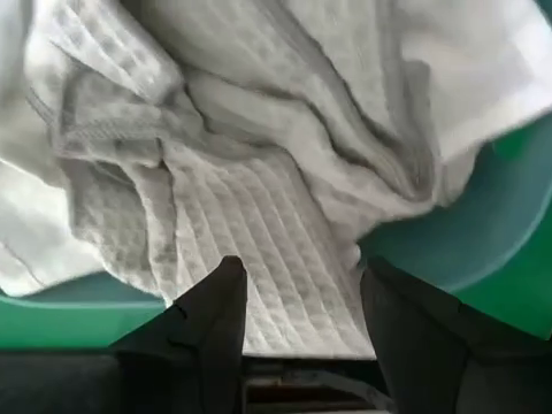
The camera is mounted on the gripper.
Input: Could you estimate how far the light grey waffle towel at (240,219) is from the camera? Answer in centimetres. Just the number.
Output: 15.1
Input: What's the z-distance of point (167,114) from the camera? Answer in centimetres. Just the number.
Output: 13.8
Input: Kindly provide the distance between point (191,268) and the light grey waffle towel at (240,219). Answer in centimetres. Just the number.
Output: 3.1
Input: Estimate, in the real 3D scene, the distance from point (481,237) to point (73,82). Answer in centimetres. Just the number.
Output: 18.7
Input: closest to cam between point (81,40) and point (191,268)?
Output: point (81,40)
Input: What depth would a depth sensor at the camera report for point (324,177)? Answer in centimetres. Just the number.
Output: 14.9
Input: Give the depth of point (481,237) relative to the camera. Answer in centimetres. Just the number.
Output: 17.9
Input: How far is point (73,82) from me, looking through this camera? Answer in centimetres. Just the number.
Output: 13.3
